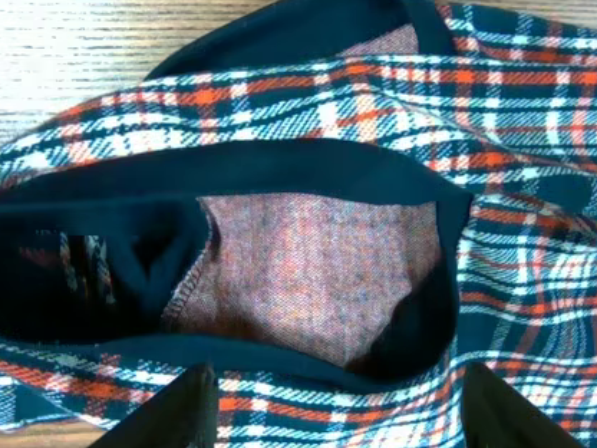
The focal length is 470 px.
In camera coordinates, the collar located at (185, 267) has a depth of 7.1in.
In camera coordinates, the spot at pixel (398, 48) has a depth of 6.7in.
In camera coordinates, the spot at pixel (5, 210) has a depth of 5.6in.
In camera coordinates, the spot at pixel (111, 260) has a depth of 7.0in.
In camera coordinates, the spot at pixel (279, 118) has a depth of 5.8in.
In camera coordinates, the spot at pixel (579, 434) has a depth of 9.0in.
